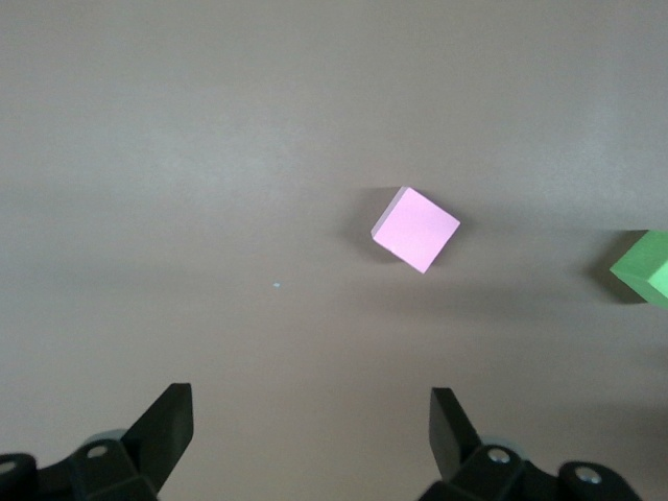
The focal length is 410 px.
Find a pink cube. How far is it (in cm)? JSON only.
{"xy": [413, 229], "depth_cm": 38.1}
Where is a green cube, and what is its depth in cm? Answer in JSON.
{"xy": [641, 268], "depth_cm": 40.0}
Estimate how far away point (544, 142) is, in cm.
42.4
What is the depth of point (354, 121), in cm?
43.0
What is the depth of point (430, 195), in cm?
43.8
